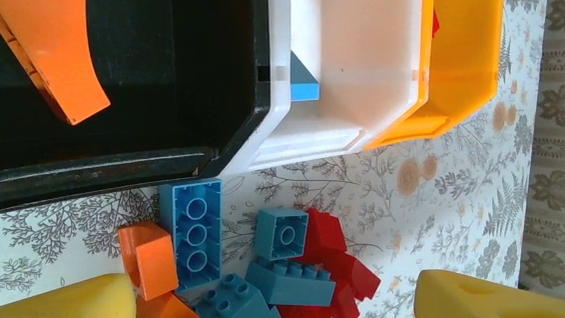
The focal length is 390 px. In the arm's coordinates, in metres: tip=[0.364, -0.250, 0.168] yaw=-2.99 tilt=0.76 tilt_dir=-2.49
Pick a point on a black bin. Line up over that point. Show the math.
Black bin: pixel (146, 56)
Going straight down, the gripper lands at: (116, 199)
Error right in the image ≈ 0.029 m
Error up in the image ≈ 0.071 m
Image right, in the arm's axes = (cos(yaw), sin(yaw)) = (cos(-2.99), sin(-2.99)) = (-0.989, -0.151)
Image up, in the arm's axes = (-sin(yaw), cos(yaw)) = (0.151, -0.989)
Move = error right · image right + error up · image up = 0.029 · (-0.989, -0.151) + 0.071 · (0.151, -0.989) = (-0.018, -0.075) m
New position = tip + move = (0.364, -0.250) + (-0.018, -0.075) = (0.346, -0.325) m
Distance to move = √((-0.018)² + (-0.075)²) = 0.077 m
Lined up before the move (within 0.02 m)? 0.077 ≥ 0.02, so no
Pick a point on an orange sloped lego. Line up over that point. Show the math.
Orange sloped lego: pixel (46, 30)
Going straight down, the gripper lands at: (116, 199)
Error right in the image ≈ -0.026 m
Error up in the image ≈ 0.076 m
Image right, in the arm's axes = (cos(yaw), sin(yaw)) = (cos(-2.99), sin(-2.99)) = (-0.989, -0.151)
Image up, in the arm's axes = (-sin(yaw), cos(yaw)) = (0.151, -0.989)
Move = error right · image right + error up · image up = -0.026 · (-0.989, -0.151) + 0.076 · (0.151, -0.989) = (0.037, -0.071) m
New position = tip + move = (0.364, -0.250) + (0.037, -0.071) = (0.401, -0.321) m
Distance to move = √(0.037² + (-0.071)²) = 0.080 m
Lined up before the move (within 0.02 m)? 0.080 ≥ 0.02, so no
